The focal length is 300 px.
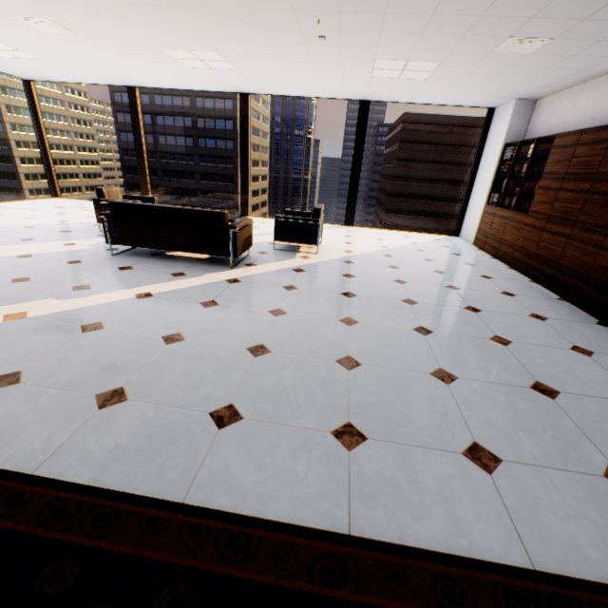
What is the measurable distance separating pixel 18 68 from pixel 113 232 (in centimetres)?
641

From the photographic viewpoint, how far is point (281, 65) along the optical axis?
527cm

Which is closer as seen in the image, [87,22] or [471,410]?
[471,410]

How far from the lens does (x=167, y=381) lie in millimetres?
2104

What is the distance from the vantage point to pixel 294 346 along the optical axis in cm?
263

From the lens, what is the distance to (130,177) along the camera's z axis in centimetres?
6725

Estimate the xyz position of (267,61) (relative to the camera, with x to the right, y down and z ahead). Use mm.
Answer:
(-618, -4101, 5137)

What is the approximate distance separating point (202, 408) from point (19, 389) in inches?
46.4

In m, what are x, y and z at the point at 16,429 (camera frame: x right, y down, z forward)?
(-1.57, 0.69, 1.66)

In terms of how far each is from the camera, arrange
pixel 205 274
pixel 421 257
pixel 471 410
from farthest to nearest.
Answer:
pixel 421 257
pixel 205 274
pixel 471 410

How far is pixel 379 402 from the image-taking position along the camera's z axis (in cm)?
207

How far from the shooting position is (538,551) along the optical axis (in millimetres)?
1298

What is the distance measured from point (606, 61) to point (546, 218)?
204 cm

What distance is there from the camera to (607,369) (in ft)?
8.78

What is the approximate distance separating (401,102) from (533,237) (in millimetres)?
4550

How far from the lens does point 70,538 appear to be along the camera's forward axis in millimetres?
1206

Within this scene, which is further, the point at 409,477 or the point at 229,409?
the point at 229,409

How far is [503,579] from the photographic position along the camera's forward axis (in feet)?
3.90

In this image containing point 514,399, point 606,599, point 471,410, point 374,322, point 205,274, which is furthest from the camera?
point 205,274

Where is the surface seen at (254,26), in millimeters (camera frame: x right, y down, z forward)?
(-634, -3531, 3863)

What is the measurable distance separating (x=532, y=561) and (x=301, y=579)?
0.96m

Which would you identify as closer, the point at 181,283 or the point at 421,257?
the point at 181,283

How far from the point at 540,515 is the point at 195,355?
2277 millimetres
